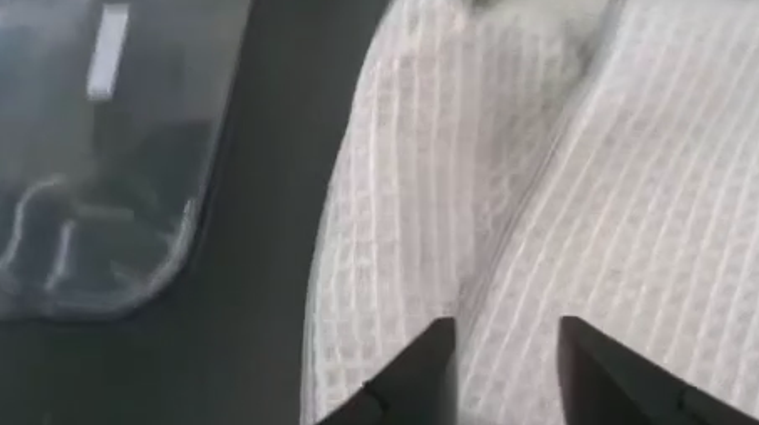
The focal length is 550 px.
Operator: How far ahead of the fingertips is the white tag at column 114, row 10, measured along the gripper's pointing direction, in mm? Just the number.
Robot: 148
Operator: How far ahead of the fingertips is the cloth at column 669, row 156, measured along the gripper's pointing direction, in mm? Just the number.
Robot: 85
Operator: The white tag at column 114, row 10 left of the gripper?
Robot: yes
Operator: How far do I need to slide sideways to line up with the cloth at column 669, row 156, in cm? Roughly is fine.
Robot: 6 right
